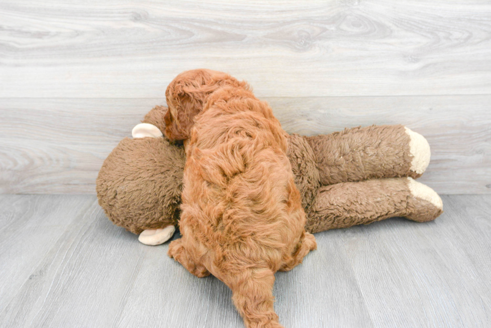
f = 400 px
Q1. How long is the teddy bear seen at column 316, row 169, measured along its longest visible side? I need it in cm. Leave out the unit.
A1. 53.0

Q2. Looking at this photo, what's the depth of the teddy bear seen at column 316, row 169? I need it in cm. Leave out the unit.
A2. 67.3

